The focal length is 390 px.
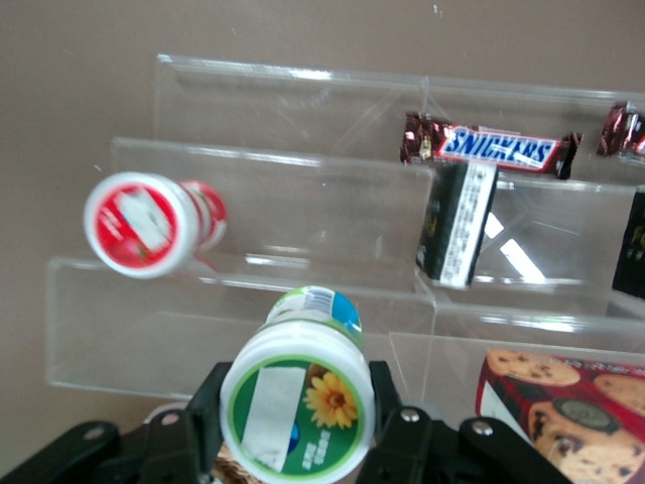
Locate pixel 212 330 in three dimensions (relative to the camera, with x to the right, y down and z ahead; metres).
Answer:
(-0.071, 0.055, 0.241)

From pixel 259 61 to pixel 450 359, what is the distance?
30.0 cm

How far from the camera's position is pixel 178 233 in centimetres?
20.4

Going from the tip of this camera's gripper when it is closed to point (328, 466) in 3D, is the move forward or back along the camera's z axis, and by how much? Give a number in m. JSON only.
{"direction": "back", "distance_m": 0.025}

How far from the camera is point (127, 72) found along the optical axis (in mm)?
359

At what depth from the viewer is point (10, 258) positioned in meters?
0.382

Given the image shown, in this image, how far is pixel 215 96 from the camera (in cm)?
36.0

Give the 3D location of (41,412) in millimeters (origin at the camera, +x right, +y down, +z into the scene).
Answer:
(-297, 177, 400)

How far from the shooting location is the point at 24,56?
359 millimetres

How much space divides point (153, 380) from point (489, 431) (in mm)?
206

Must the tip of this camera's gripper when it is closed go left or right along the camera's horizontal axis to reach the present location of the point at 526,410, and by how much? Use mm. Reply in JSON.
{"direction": "right", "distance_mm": 99}

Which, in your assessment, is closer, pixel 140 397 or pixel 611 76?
pixel 611 76

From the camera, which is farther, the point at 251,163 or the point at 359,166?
the point at 251,163

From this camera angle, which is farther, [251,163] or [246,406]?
[251,163]

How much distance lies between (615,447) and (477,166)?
14.5 cm

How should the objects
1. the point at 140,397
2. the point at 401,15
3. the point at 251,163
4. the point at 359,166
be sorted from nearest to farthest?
the point at 359,166
the point at 251,163
the point at 401,15
the point at 140,397

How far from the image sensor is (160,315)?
0.240m

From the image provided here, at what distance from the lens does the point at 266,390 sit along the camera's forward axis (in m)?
0.127

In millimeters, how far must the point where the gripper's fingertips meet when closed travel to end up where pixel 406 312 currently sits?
101

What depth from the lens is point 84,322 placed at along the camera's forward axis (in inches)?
9.21

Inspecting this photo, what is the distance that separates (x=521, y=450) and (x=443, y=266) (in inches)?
5.81

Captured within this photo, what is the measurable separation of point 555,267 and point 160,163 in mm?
360

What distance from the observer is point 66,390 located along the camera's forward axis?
1.302 feet

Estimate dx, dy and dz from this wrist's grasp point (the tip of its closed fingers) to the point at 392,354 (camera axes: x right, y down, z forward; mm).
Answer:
(51, 17, 88)

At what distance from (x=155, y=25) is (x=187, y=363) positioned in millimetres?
306

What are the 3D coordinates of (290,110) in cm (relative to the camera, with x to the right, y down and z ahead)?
(-3.4, -12.3, 36.0)

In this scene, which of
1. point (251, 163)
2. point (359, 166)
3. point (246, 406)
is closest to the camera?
point (246, 406)
